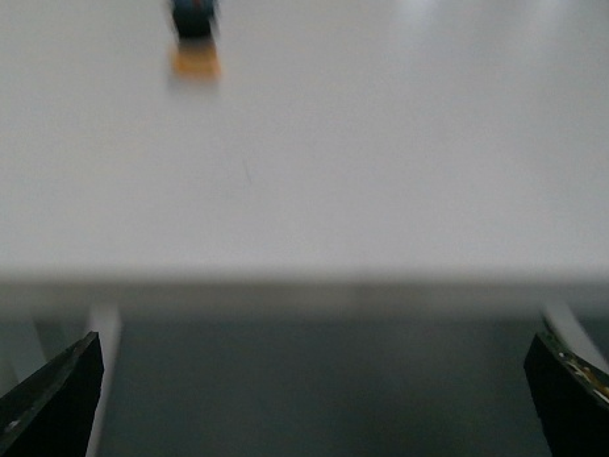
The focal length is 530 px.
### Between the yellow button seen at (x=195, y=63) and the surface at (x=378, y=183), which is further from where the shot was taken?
the yellow button seen at (x=195, y=63)

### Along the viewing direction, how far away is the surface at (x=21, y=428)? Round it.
7 cm

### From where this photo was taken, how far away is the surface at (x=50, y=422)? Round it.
8 cm

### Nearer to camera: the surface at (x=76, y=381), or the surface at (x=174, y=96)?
the surface at (x=76, y=381)

